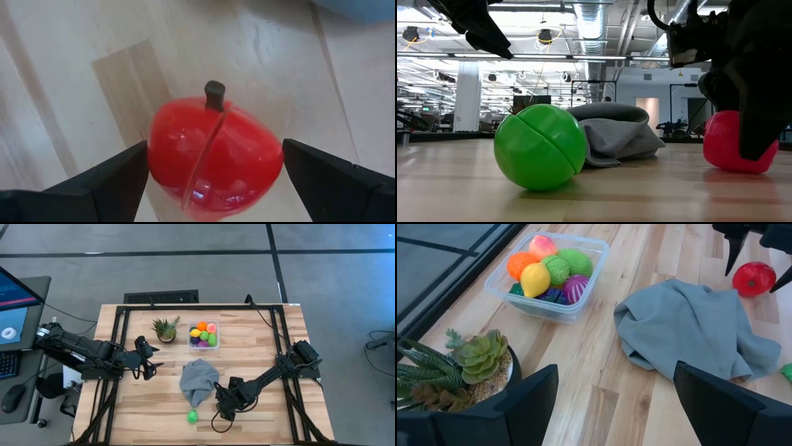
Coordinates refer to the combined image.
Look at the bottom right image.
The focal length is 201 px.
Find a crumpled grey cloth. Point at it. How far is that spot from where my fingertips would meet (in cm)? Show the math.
Where the fingertips would meet: pixel (614, 371), depth ~ 11.0 cm
Crumpled grey cloth: pixel (693, 329), depth ~ 27.4 cm
Forward = object depth - fingertip depth = 27.4 - 11.0 = 16.4 cm
Right of the fingertips ~ 12.4 cm
Down from the fingertips ~ -2.9 cm
Straight-line distance = sqrt(forward**2 + right**2 + down**2) = sqrt(16.4**2 + 12.4**2 + (-2.9)**2) = 20.8 cm
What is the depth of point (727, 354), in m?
0.247
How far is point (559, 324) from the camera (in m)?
0.349
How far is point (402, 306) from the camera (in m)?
1.599
